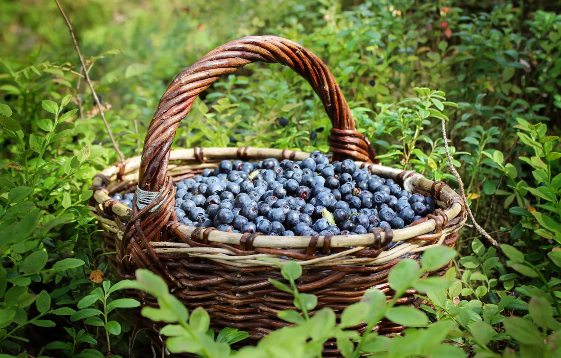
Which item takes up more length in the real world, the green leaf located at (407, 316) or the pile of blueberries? The pile of blueberries.
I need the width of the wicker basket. About 0.226 m.
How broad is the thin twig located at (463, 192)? About 0.004 m.
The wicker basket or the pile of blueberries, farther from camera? The pile of blueberries.
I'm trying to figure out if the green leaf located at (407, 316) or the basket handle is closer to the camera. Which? The green leaf.
